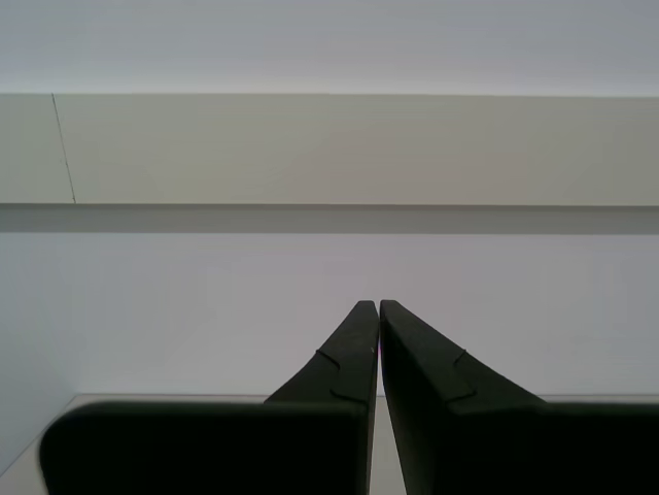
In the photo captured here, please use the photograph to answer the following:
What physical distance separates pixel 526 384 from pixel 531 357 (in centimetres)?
4.2

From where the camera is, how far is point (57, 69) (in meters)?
0.388

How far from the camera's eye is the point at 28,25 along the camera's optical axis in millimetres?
378

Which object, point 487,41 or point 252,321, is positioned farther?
point 252,321

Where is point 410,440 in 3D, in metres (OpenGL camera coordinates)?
(0.014, -0.035, -0.075)

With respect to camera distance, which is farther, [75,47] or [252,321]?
[252,321]

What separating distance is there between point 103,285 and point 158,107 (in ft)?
0.780

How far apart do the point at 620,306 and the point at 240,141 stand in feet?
1.619

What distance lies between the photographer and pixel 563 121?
383 millimetres

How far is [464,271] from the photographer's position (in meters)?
0.484

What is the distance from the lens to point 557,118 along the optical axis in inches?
15.07

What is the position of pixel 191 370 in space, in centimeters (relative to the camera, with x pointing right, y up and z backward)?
(-19.4, -15.9, -53.0)

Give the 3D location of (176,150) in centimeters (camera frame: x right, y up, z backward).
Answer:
(-15.6, 9.7, -38.9)

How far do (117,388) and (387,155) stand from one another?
1.527ft

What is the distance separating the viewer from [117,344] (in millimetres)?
515

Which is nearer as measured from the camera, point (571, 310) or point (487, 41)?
point (487, 41)

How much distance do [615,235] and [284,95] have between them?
407 mm

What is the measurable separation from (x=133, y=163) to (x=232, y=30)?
0.159m

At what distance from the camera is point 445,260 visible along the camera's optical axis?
479mm

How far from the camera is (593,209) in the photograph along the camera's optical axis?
458 mm

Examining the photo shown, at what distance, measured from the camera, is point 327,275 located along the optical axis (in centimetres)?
48.6
